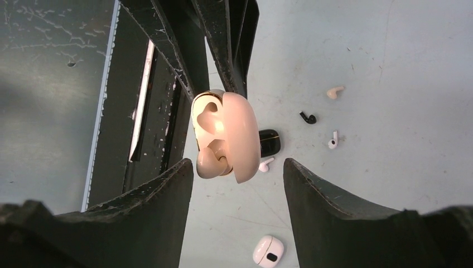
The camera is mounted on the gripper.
For alignment with the charging case at pixel (230, 135), what lateral step should the arm take?
Answer:
0.3 centimeters left.
For alignment with the pale beige earbud at pixel (332, 91), what lateral step should the arm take?
Answer:
16.0 centimeters right.
How far ahead of the fingertips, along the approach axis, is the pale beige earbud at pixel (332, 91)?
Answer:
23.1 centimeters from the fingertips.
